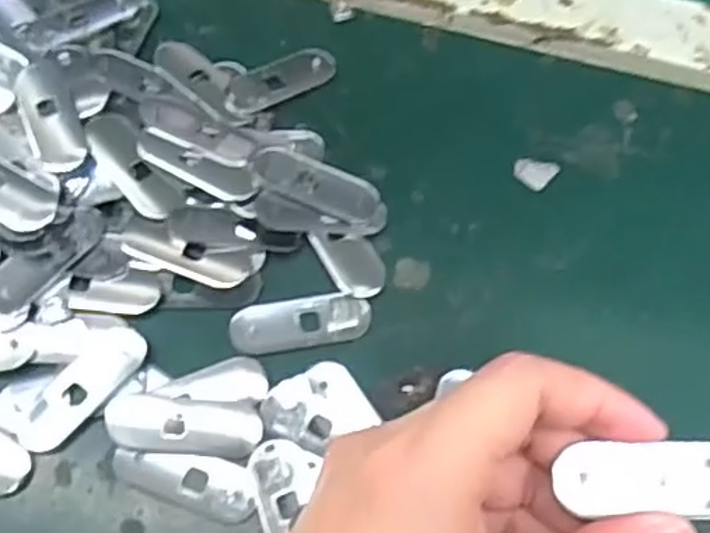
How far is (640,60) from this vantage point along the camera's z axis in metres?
0.341

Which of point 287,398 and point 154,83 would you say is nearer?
point 287,398

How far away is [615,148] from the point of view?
0.324m

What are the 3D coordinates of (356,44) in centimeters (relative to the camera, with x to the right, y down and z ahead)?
(0.1, -9.8, 34.4)

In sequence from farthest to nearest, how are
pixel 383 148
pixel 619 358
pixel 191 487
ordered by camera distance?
pixel 383 148
pixel 619 358
pixel 191 487

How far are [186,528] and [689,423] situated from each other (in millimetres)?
179

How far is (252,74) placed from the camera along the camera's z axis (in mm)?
329

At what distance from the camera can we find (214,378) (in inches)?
10.86

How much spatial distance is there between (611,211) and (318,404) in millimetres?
141

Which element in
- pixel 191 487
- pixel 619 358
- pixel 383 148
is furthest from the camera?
pixel 383 148

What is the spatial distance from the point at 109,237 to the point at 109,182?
2.2 cm

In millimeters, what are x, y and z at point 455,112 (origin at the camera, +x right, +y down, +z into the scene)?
(43, -65, 330)

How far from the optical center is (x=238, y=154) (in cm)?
30.9

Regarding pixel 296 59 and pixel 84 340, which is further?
pixel 296 59

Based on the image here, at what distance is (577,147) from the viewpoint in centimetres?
32.4

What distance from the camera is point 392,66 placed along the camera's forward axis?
0.340 metres

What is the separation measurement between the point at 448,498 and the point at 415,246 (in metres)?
0.148

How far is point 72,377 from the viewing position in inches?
10.75

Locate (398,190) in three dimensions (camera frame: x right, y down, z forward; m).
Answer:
(0.017, -0.030, 0.312)

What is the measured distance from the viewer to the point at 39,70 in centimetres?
31.6

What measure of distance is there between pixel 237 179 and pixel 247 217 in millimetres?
17

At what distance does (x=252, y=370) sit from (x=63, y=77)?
143 mm

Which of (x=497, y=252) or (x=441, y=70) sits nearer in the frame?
(x=497, y=252)
